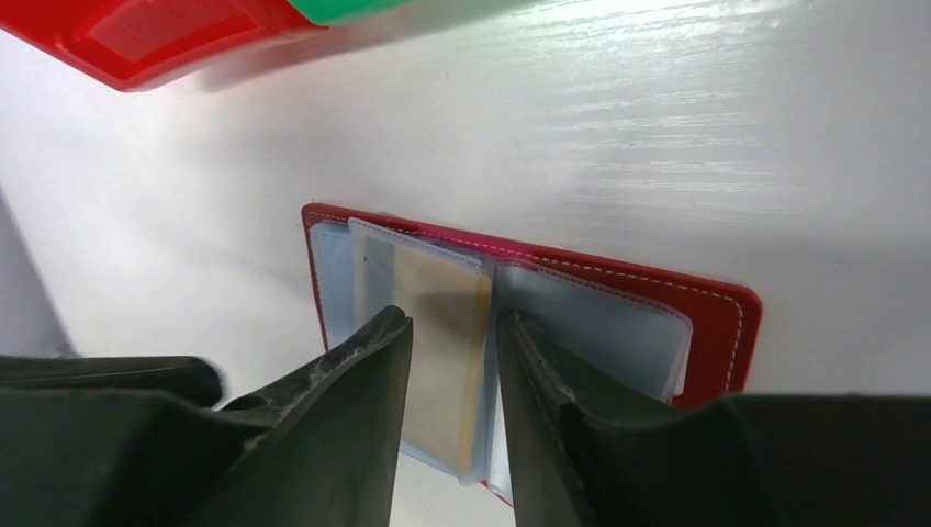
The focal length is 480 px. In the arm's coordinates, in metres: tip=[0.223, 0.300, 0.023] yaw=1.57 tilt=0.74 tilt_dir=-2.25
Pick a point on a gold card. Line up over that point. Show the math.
Gold card: at (446, 329)
Where the gripper would land: (468, 309)
Error right in the image ≈ -0.009 m
Error up in the image ≈ -0.011 m
Image right, in the arm's axes = (cos(yaw), sin(yaw)) = (cos(1.57), sin(1.57)) = (0.001, 1.000)
Image up, in the arm's axes = (-sin(yaw), cos(yaw)) = (-1.000, 0.001)
Move = error right * image right + error up * image up = -0.009 * (0.001, 1.000) + (-0.011) * (-1.000, 0.001) = (0.011, -0.009) m
New position = tip + move = (0.223, 0.300) + (0.011, -0.009) = (0.234, 0.291) m
Length of the move = sqrt(0.011^2 + (-0.009)^2) = 0.014 m
Lined up before moving (within 0.02 m)? 0.014 < 0.02, so yes
